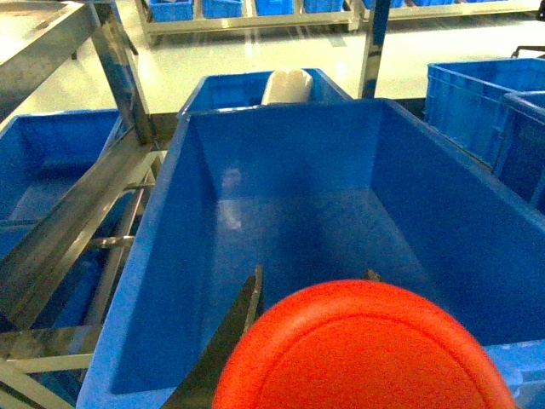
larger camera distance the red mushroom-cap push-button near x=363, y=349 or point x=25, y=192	point x=25, y=192
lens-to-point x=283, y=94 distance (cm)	87.8
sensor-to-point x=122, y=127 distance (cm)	100.8
